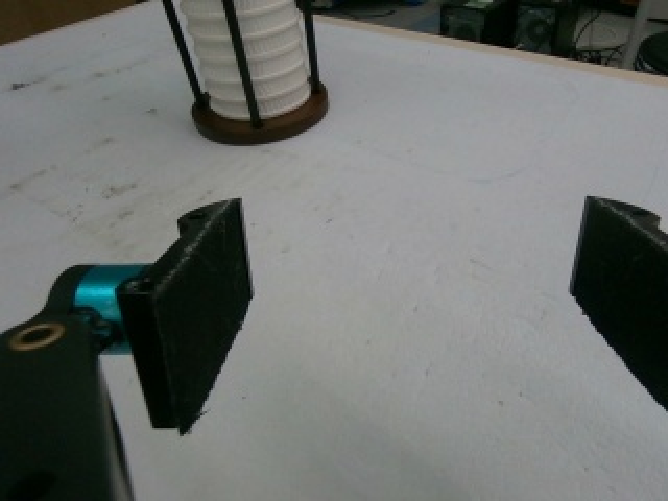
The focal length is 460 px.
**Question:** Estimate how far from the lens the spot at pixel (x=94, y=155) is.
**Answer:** 34.7 centimeters.

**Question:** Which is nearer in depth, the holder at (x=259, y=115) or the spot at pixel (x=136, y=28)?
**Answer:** The holder at (x=259, y=115).

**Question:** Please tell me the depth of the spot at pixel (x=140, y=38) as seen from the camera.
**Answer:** 54.0 centimeters.

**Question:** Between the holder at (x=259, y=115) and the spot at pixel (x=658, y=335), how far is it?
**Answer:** 30.1 centimeters.

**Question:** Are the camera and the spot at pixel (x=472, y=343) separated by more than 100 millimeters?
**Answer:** Yes.

